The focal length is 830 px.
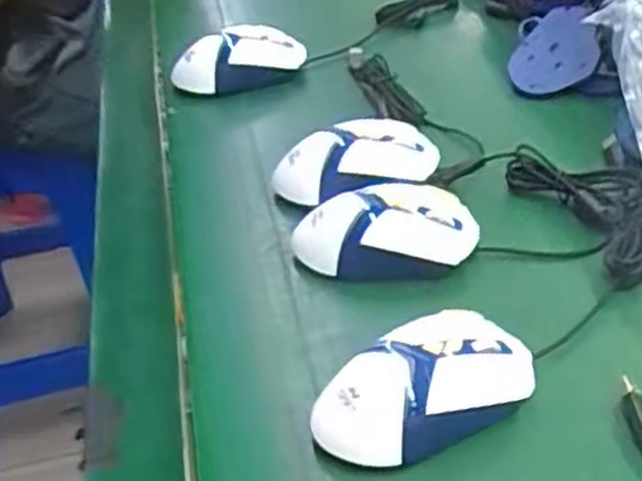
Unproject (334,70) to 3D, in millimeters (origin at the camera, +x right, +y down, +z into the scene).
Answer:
(15, -170, 828)

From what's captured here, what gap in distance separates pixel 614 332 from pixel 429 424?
0.15 m

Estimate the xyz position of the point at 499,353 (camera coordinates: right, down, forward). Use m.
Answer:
(0.097, 0.062, 0.446)

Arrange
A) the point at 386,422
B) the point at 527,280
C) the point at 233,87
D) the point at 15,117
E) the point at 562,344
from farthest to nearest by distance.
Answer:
the point at 15,117, the point at 233,87, the point at 527,280, the point at 562,344, the point at 386,422

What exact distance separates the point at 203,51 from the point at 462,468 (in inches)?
20.49

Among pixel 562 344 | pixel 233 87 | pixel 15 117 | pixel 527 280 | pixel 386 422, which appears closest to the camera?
pixel 386 422

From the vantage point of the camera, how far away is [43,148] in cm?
119.8

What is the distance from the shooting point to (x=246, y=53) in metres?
0.81

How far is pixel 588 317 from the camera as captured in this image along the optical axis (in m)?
0.51

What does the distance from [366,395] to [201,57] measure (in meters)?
0.48

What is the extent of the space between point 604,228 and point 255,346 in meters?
0.26

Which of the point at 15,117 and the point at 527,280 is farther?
the point at 15,117

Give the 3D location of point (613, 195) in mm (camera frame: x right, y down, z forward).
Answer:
(212, -33, 587)

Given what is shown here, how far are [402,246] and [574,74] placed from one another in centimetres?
31.7

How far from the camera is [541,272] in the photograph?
54.5cm

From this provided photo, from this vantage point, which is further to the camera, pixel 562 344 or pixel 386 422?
pixel 562 344

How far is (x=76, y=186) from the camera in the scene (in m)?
1.23

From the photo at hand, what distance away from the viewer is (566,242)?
0.56m

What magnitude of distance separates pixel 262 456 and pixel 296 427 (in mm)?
23

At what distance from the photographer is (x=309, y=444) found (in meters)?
0.45

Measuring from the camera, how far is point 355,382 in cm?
43.2

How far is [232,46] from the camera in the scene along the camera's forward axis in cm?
79.9

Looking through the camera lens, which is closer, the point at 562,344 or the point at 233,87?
the point at 562,344
